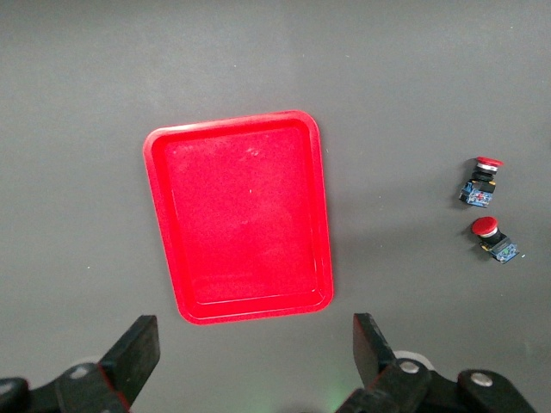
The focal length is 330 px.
The estimated depth of the red buttons from the camera is 0.52 m.
The real-world width of the red tray is close to 0.27 m.
The z-distance from the camera to the red tray is 0.55 m.
